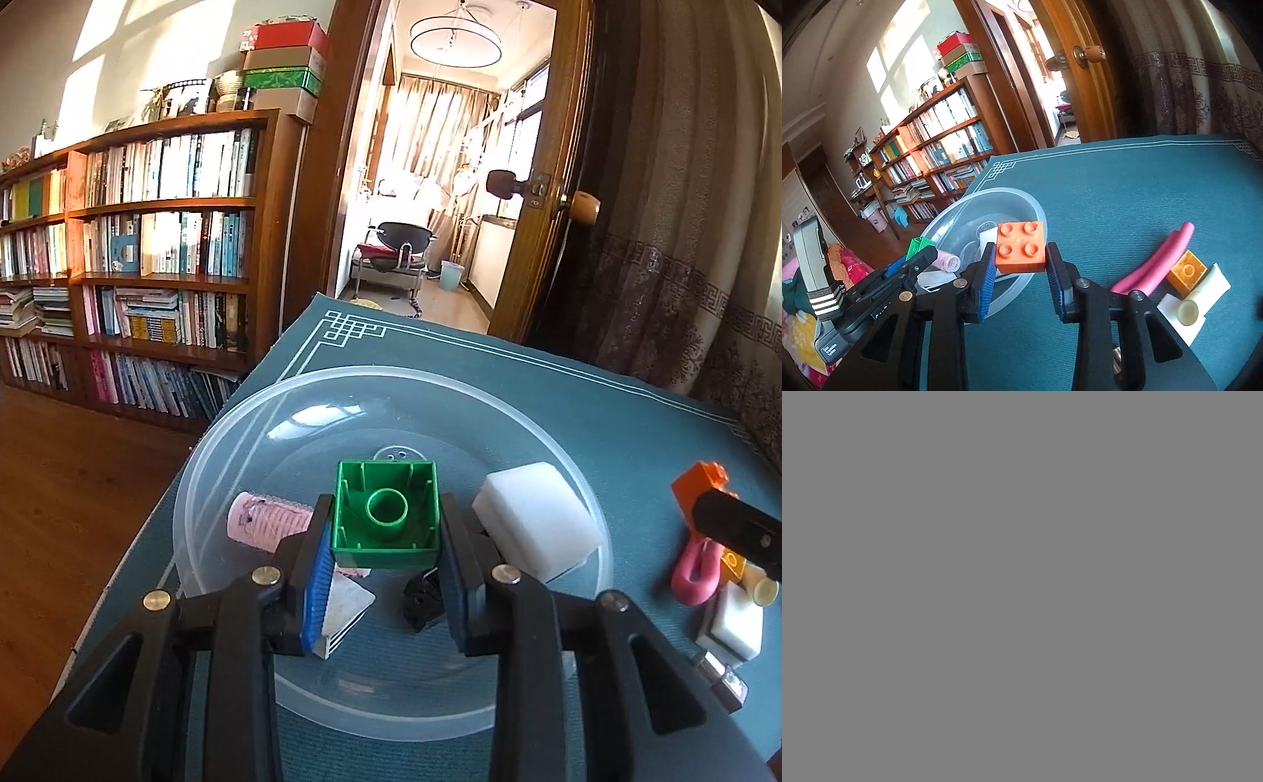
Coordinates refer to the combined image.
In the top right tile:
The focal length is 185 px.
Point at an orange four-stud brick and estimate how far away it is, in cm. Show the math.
Position in the image: (1020, 247)
Endpoints: (996, 249), (1044, 247)
Size in the image = √((1044 − 996)² + (249 − 247)²) = 48 px
Real size ≈ 3.0 cm
Distance from the camera = focal length × real size / size in the image = 185 × 3.0 / 48 = 11.6 cm
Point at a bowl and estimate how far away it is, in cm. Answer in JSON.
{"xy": [1022, 199], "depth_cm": 26.2}
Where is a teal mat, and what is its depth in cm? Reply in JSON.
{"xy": [1128, 192], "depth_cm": 23.9}
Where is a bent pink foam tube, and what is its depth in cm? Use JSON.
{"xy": [1155, 265], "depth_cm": 12.7}
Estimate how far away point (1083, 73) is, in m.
0.394
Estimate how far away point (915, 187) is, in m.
1.674
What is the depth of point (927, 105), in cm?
104.8
